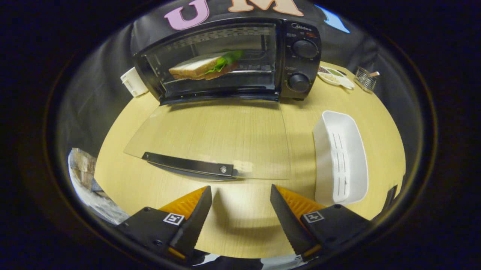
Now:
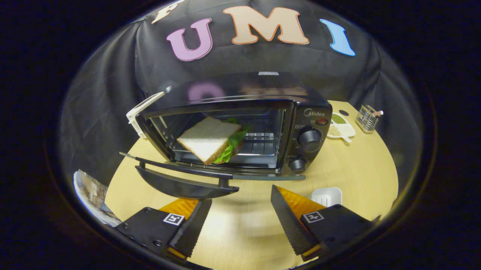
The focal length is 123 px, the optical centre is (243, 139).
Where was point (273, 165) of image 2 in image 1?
[271, 87]
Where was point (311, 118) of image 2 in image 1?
[300, 30]
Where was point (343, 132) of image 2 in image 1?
[342, 82]
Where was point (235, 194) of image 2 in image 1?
[228, 123]
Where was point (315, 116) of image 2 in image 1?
[303, 29]
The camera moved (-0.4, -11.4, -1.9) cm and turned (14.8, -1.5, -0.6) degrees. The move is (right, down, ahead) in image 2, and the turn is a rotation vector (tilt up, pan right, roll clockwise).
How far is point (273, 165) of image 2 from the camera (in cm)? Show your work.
Same point in image 1: (271, 87)
Lens distortion: too large to triangulate
Estimated depth ≈ 24.2 cm
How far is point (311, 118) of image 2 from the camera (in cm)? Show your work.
Same point in image 1: (300, 30)
Lens distortion: too large to triangulate
Estimated depth ≈ 13.5 cm
